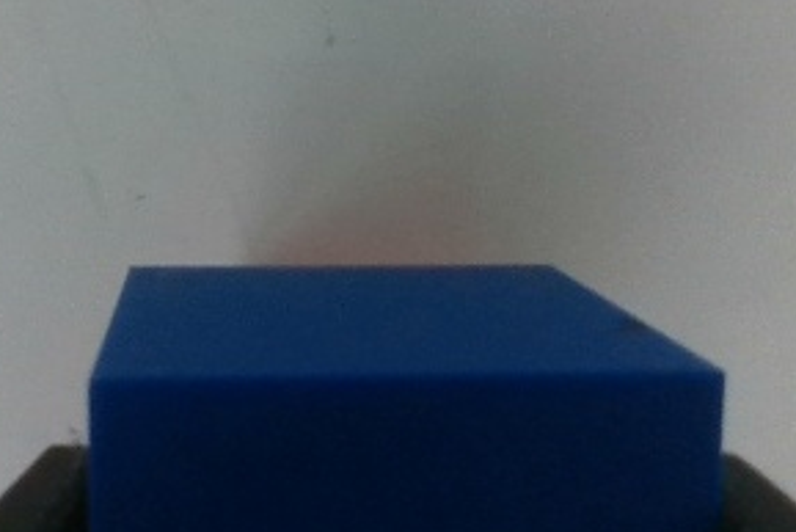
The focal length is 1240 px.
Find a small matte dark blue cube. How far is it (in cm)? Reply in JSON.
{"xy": [406, 445], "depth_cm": 11.6}
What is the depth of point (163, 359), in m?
0.122
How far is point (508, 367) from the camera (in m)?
0.119
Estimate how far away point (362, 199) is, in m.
0.251
